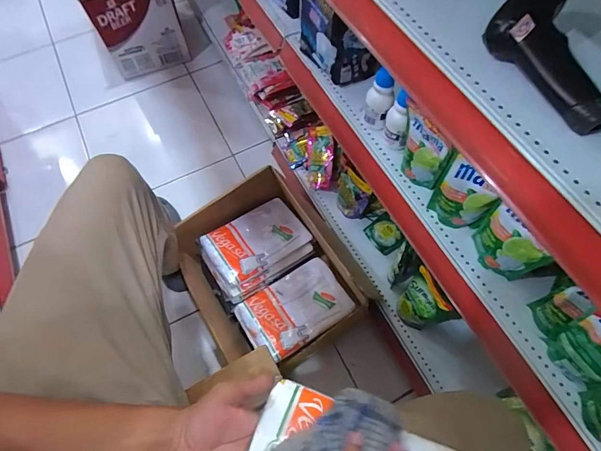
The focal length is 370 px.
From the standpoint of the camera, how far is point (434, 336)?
0.787m

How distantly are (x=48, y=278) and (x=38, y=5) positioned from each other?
76.77 inches

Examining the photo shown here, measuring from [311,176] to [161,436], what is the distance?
0.691m

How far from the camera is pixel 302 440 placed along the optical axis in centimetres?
33.9

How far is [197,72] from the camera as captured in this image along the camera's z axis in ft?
4.405

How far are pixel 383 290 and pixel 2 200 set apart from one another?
3.775ft

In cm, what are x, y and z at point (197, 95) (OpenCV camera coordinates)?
(-37.8, -47.7, 136.7)

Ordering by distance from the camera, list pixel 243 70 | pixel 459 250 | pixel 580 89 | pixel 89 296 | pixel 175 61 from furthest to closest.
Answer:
pixel 175 61
pixel 243 70
pixel 459 250
pixel 89 296
pixel 580 89

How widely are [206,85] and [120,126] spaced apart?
1.198ft

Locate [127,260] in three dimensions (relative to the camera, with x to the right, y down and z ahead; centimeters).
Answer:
(-21.1, 4.3, 45.3)

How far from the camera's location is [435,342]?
780 millimetres

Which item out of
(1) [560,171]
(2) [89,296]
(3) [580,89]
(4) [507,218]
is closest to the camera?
(1) [560,171]

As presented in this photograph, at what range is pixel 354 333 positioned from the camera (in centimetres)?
82.8

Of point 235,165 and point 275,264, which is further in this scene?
point 235,165

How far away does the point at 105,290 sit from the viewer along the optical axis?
1.427 ft

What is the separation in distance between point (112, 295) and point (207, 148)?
1.145 m

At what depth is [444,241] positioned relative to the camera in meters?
0.580

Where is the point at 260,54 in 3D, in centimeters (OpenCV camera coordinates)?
(-12.0, -51.2, 111.5)

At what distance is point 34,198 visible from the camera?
1.186 m

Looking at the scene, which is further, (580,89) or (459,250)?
(459,250)

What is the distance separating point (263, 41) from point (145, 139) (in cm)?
62.8

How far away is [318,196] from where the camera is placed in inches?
37.12

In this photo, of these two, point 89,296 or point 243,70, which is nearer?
point 89,296
